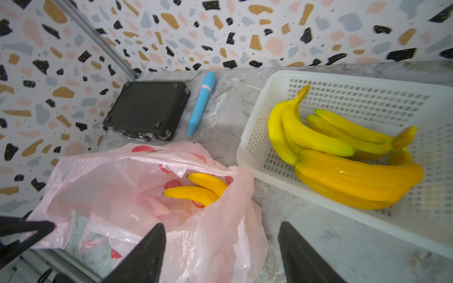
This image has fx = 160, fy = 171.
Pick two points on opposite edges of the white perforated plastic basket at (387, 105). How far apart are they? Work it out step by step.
Real size ≈ 26.6 cm
Edge pixels: (340, 213), (394, 80)
Size in pixels = sqrt((394 - 340)^2 + (213 - 80)^2) = 144 px
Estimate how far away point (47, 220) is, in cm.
22.1
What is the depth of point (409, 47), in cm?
40.9
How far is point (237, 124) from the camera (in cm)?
49.6
